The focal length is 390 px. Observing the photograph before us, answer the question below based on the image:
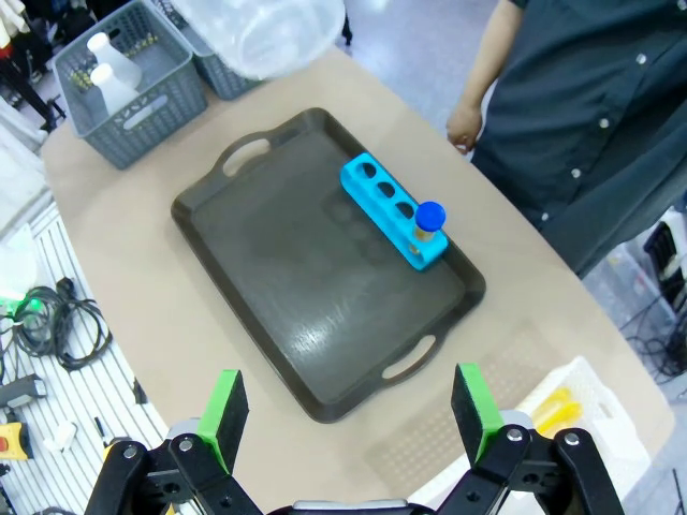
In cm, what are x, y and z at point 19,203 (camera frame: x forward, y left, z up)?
(148.0, 166.7, 31.6)

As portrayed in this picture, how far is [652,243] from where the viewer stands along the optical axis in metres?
1.298

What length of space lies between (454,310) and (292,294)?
218 mm

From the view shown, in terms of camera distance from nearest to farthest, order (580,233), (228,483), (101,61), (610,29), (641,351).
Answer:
1. (228,483)
2. (610,29)
3. (580,233)
4. (101,61)
5. (641,351)

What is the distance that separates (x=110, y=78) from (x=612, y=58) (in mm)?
732

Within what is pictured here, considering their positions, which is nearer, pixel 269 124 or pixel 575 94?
pixel 575 94

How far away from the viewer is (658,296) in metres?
1.314

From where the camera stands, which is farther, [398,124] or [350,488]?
[398,124]

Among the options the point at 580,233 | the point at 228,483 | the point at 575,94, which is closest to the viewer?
the point at 228,483

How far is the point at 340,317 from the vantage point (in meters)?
0.509

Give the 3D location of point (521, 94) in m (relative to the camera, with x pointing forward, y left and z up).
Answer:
(0.496, -0.261, 0.251)

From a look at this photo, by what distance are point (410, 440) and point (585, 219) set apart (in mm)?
394

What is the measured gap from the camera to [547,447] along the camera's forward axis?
88mm

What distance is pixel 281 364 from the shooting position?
481 millimetres

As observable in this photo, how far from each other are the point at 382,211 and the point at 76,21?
8.963 feet

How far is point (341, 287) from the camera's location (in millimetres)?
521

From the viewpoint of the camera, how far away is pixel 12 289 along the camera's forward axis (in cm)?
61.9

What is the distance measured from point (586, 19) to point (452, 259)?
1.224ft

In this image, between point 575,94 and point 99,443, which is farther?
point 99,443

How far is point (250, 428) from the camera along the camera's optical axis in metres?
0.472

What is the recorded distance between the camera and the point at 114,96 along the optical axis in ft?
1.767

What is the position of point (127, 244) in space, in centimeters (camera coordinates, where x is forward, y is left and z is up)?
(55.4, 34.6, 3.3)

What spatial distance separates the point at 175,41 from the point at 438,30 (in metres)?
1.883
